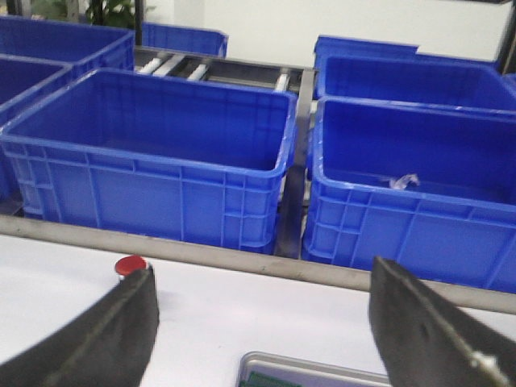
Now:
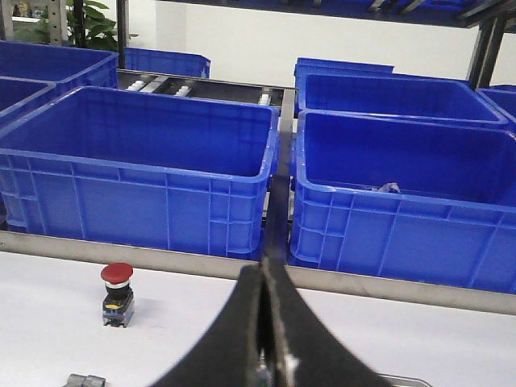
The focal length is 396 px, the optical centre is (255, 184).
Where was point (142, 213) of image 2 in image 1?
[156, 204]
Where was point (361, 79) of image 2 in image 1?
[384, 63]
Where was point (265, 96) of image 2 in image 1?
[283, 76]
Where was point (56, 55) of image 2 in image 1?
[73, 33]
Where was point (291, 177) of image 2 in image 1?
[307, 169]
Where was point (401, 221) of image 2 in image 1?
[419, 220]
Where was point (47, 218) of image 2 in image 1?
[62, 206]
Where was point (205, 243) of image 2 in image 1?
[219, 236]
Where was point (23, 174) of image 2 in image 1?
[39, 163]
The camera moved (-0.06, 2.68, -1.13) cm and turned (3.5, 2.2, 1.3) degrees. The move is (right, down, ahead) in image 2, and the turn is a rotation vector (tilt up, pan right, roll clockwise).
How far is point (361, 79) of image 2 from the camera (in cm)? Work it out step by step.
Same point in image 1: (384, 63)
Lens distortion: small
With the camera's turn undone = (384, 63) rotated by (-3.5, -2.2, -1.3) degrees = (363, 88)
Shift in y = 88 - 79 = 9 px, too small to triangulate
Depth ≈ 105.8 cm
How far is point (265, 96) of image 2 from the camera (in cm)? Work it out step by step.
Same point in image 1: (283, 76)
Lens distortion: small
With the camera's turn undone = (283, 76) rotated by (-3.5, -2.2, -1.3) degrees = (265, 101)
Shift in y = 101 - 96 = 5 px, too small to triangulate
Depth ≈ 141.1 cm
